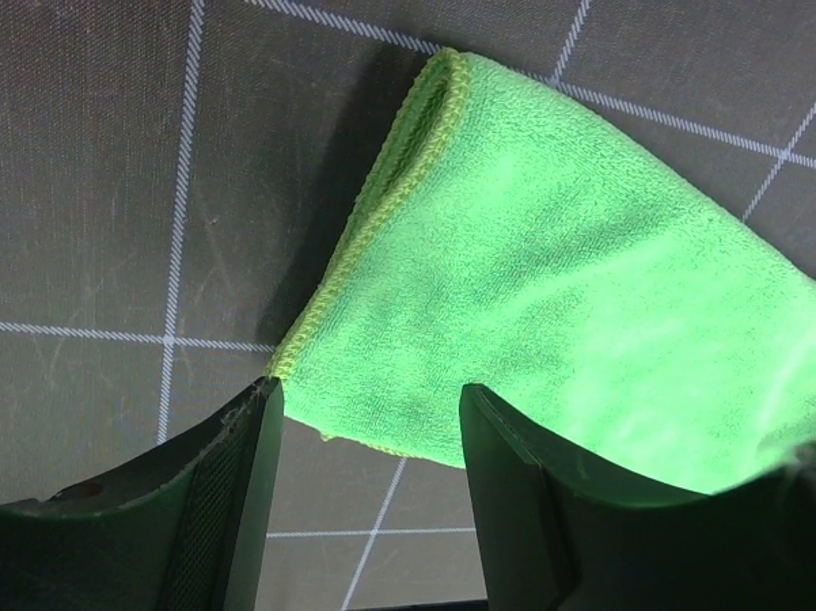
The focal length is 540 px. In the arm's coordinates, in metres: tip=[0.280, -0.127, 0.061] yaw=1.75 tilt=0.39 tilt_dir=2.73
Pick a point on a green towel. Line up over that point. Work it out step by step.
Green towel: pixel (522, 254)
Going straight down, the gripper lands at: (349, 332)
Gap right in the picture: about 0.061 m
Gap up in the picture: about 0.021 m
Picture right, in the arm's axes = (cos(yaw), sin(yaw)) = (cos(1.75), sin(1.75)) = (-0.178, 0.984)
Picture up, in the arm's axes = (-sin(yaw), cos(yaw)) = (-0.984, -0.178)
Move = gap right * picture right + gap up * picture up = 0.061 * (-0.178, 0.984) + 0.021 * (-0.984, -0.178) = (-0.032, 0.056) m
Goal = tip + move = (0.280, -0.127) + (-0.032, 0.056) = (0.248, -0.071) m
Distance to move = sqrt((-0.032)^2 + 0.056^2) = 0.064 m
Lined up to begin with (within 0.02 m)? 0.064 >= 0.02, so no
